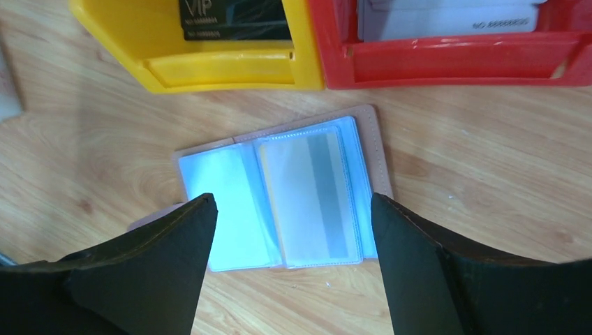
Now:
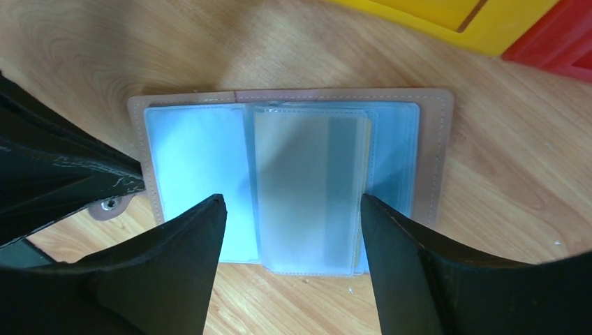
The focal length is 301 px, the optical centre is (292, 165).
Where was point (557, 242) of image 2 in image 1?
[450, 196]
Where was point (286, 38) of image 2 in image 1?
[226, 115]
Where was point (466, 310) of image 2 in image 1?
on the gripper
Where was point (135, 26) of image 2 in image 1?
[141, 136]
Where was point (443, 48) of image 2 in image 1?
[315, 92]
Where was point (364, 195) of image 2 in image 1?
moved
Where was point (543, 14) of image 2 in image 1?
[317, 65]
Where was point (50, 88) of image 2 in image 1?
[98, 190]
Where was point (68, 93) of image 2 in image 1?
[109, 190]
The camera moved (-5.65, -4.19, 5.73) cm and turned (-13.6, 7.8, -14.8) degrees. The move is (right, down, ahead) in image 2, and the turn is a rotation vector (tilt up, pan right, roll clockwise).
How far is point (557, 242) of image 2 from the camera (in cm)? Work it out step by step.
Match in image 1: (450, 196)
Lens distortion: small
Corrected for the turn = (450, 196) rotated by (13.6, -7.8, 14.8) degrees = (397, 157)
Shift in x = 397 - 557 = -160 px
Pixels from centre = 397 - 292 = 105 px
Depth = (focal length * move right - pixels from centre * move ahead) / shift = (301 * (-5.65) - 105 * 5.73) / (-160) = (-1700.65 - 601.65) / (-160) = -2302.3 / (-160) = 14.4 cm
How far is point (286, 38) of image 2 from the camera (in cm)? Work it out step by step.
Match in image 1: (226, 115)
Lens distortion: small
Corrected for the turn = (226, 115) rotated by (13.6, -7.8, 14.8) degrees = (201, 11)
Shift in x = 201 - 286 = -85 px
Pixels from centre = 201 - 292 = -91 px
Depth = (focal length * move right - pixels from centre * move ahead) / shift = (301 * (-5.65) - (-91) * 5.73) / (-85) = (-1700.65 - (-521.43)) / (-85) = -1179.22 / (-85) = 13.9 cm
